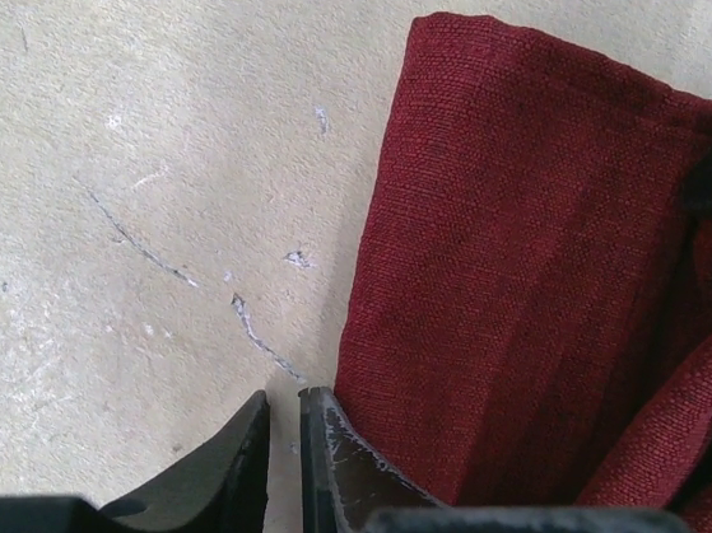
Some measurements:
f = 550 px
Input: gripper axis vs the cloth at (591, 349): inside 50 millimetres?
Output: No.
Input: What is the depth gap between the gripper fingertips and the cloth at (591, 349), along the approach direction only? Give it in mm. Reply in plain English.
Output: 7 millimetres from the fingertips.
